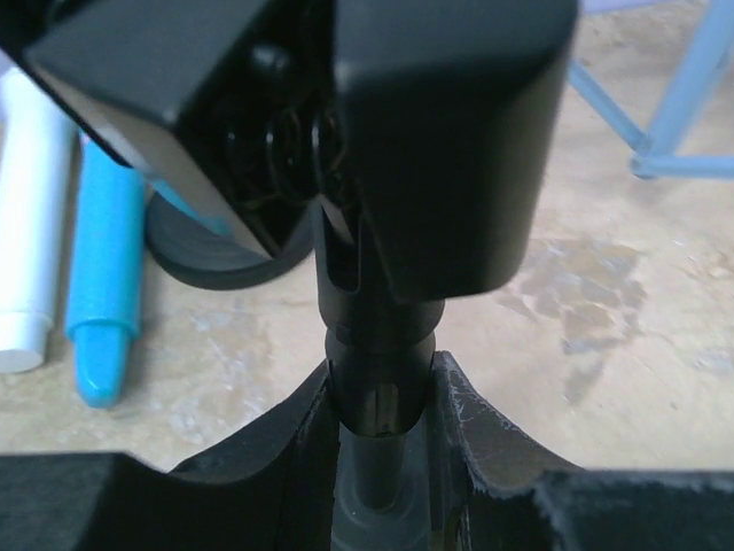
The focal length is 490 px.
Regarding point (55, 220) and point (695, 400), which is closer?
point (695, 400)

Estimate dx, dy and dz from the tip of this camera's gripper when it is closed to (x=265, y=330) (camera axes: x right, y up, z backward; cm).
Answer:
(-6.1, -0.3, -12.4)

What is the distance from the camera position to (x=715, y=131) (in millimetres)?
353

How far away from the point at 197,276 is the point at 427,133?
0.253 meters

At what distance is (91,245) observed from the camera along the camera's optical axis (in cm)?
27.3

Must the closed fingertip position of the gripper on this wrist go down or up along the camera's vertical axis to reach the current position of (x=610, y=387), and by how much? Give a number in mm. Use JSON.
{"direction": "down", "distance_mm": 31}

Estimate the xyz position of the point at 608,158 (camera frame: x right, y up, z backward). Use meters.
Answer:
(0.175, 0.084, -0.340)

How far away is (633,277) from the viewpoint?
27.8 centimetres

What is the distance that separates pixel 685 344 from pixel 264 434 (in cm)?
25.0

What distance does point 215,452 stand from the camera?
82 mm

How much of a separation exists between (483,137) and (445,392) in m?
0.071

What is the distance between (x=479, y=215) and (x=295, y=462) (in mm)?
49

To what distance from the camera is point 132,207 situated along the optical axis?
0.298m

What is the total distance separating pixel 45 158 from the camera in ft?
1.024

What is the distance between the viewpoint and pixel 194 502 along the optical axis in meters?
0.045

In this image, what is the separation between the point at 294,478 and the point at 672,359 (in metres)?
0.243

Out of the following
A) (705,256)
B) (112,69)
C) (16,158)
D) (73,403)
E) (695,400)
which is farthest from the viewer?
(16,158)

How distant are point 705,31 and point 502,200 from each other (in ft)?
0.772

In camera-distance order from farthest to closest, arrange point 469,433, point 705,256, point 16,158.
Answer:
point 16,158 > point 705,256 > point 469,433

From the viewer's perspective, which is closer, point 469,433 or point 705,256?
point 469,433

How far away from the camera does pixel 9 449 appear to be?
242mm

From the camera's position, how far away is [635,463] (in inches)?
8.55

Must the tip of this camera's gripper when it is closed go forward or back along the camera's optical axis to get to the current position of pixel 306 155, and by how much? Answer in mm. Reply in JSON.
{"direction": "back", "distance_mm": 75}

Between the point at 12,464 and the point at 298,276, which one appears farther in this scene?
the point at 298,276

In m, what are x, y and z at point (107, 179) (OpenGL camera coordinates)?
(-0.150, 0.056, -0.301)

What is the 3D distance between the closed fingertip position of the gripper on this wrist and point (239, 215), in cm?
8.7

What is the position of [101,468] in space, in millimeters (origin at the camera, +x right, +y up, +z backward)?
(-19, -14, -37)
